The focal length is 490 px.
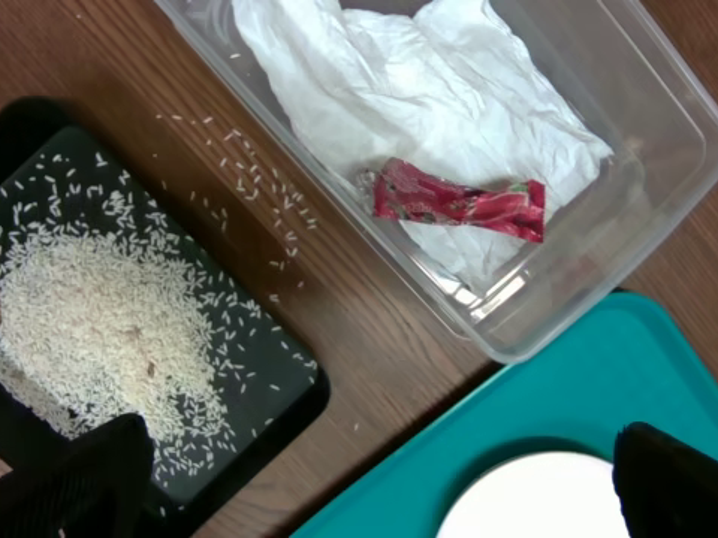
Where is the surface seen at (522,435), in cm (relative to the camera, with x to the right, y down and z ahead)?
(12.8, 13.1, 37.3)

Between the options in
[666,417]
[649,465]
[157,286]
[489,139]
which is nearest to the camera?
[649,465]

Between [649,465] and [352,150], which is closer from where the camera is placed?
[649,465]

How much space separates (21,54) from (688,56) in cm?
47.9

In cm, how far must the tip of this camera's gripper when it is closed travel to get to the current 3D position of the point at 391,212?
19.9

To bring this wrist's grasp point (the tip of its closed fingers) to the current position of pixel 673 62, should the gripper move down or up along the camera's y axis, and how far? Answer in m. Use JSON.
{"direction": "up", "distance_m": 0.144}

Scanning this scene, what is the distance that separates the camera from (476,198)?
32.2cm

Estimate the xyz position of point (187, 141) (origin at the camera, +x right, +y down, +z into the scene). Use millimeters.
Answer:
(-119, -89, 346)

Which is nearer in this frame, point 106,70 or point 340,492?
point 106,70

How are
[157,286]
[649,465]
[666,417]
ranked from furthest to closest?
[666,417] > [157,286] > [649,465]

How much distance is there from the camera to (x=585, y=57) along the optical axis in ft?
1.063

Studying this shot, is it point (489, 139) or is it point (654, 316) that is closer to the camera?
point (489, 139)

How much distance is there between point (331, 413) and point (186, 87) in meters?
0.256

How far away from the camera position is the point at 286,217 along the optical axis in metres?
0.353

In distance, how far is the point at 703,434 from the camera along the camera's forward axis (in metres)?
0.378

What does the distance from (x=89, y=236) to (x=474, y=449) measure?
323 mm

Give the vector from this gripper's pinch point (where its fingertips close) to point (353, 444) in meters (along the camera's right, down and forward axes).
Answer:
(-0.008, 0.100, 0.275)

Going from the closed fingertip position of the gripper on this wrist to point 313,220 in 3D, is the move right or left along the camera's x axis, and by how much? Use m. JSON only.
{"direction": "left", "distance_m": 0.037}

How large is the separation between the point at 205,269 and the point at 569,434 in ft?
1.000

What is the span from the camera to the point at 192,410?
36.0 centimetres

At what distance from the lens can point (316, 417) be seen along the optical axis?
13.53 inches

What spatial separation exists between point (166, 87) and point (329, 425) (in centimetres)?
26.9

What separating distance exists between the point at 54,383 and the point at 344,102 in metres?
0.284

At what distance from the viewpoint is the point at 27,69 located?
1.113 ft

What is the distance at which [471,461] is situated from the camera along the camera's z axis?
37.3 centimetres

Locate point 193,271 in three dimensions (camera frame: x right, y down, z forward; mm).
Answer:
(-117, 2, 351)

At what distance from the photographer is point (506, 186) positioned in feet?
1.123
